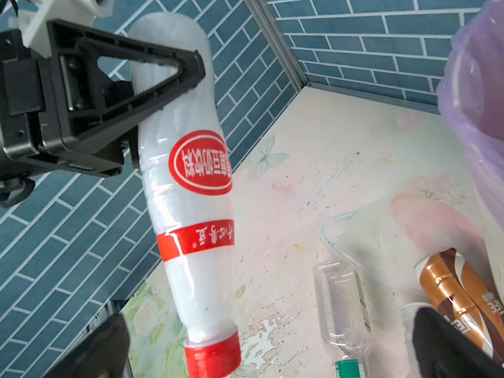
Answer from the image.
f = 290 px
Query: In the frame, which way do you look from the red label located at x=199, y=157 to find the green label located at x=347, y=367: down or up?
A: down
B: up
Result: A
Query: Camera-relative depth: does the green label located at x=347, y=367 move closer or farther to get to the red label located at x=199, y=157?
A: farther
B: closer
Result: B
Query: Which side should the green label located at x=347, y=367 be moved toward, right or left in this photo, to come in line with the gripper?
A: left
B: right
Result: A
Query: Which way — left or right — should the gripper slide to avoid the red label located at x=199, y=157?
A: right
B: left
Result: A
